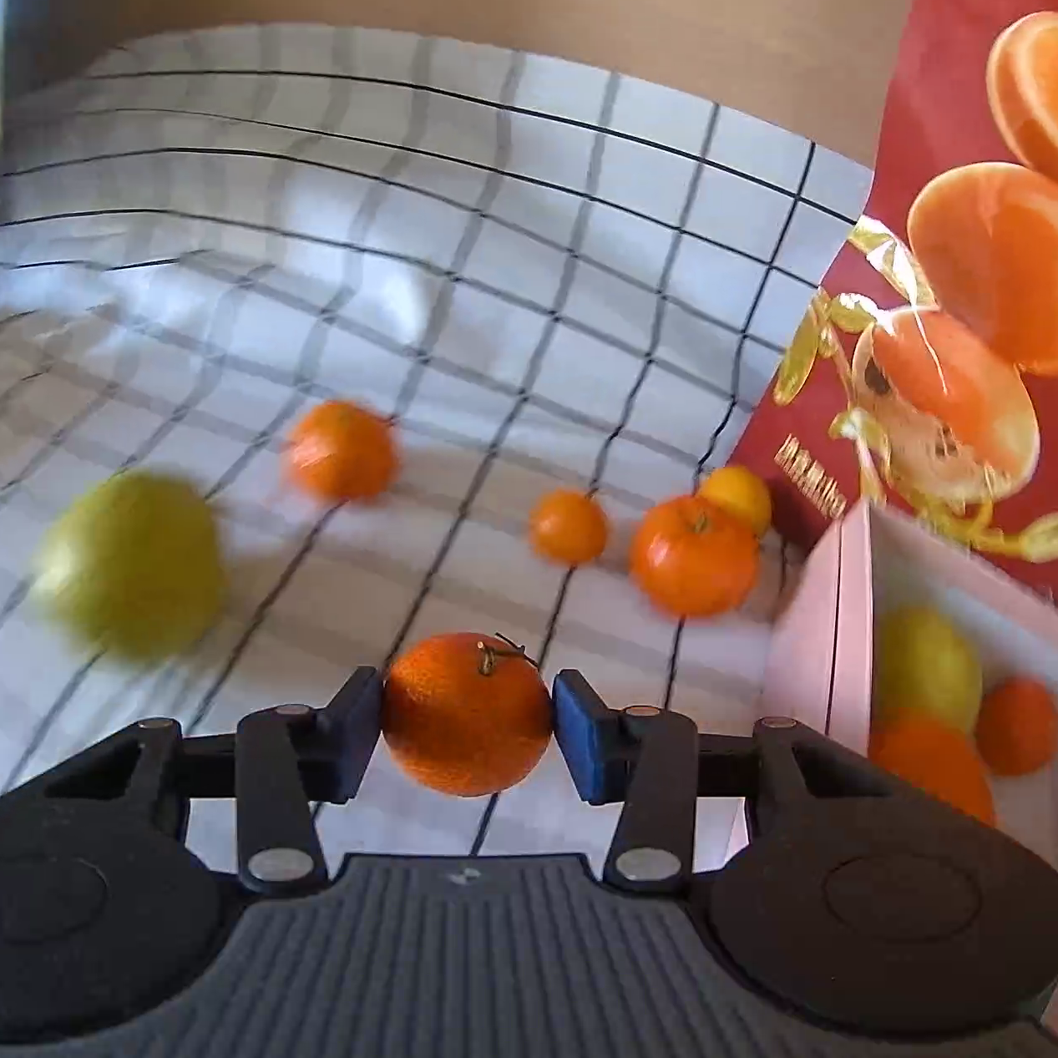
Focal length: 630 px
For an arm entering from the right edge of the camera's view, which of the yellow fruit seen at (x=738, y=490) or the yellow-green fruit seen at (x=130, y=573) is first in line?
the yellow fruit
To keep the part of the pink box seen at (x=826, y=686) in view, which half of the photo should you cover, the right or left?
left
Suppose a calibration error shifted a marker from the yellow fruit seen at (x=738, y=490) to the small mandarin seen at (x=566, y=528). In which direction is the shift, right or left?
left
Suppose the small mandarin seen at (x=566, y=528) and the yellow-green fruit seen at (x=130, y=573) trade spots. Would the small mandarin seen at (x=566, y=528) then be the one farther left in the image?
yes
With equal real widths, which would appear wider in the image: the yellow-green fruit seen at (x=130, y=573) or the yellow fruit seen at (x=738, y=490)?
the yellow-green fruit
If a printed copy of the photo were rotated by 180 degrees twice, where would the pink box seen at (x=826, y=686) be, right or left?
right
